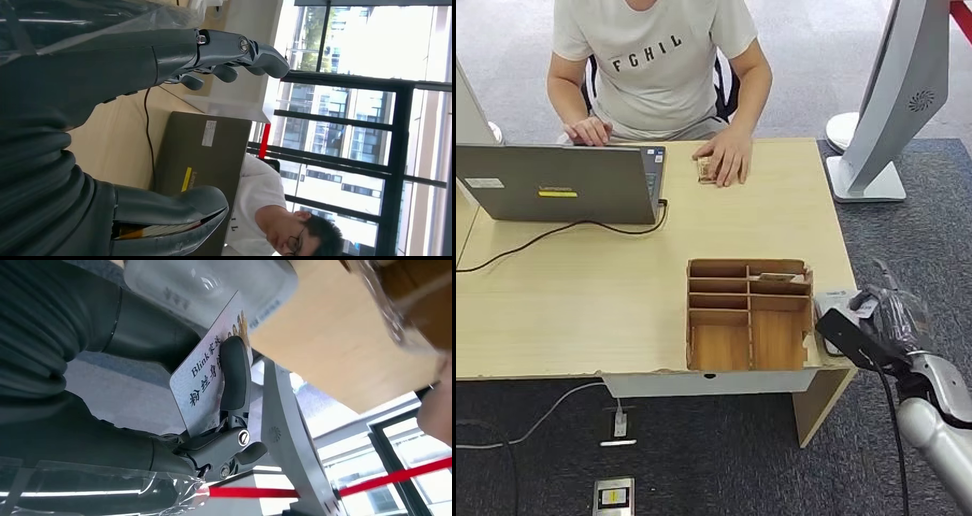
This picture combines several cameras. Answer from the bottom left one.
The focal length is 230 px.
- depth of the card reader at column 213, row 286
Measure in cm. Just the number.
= 17.8
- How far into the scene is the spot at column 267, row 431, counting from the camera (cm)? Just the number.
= 134.2
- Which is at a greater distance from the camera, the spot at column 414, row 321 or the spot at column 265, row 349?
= spot at column 265, row 349
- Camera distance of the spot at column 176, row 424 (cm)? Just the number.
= 211.8
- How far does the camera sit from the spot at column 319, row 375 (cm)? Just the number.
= 38.2
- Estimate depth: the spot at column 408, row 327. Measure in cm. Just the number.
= 11.4
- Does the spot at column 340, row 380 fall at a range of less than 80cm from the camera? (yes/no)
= Yes.
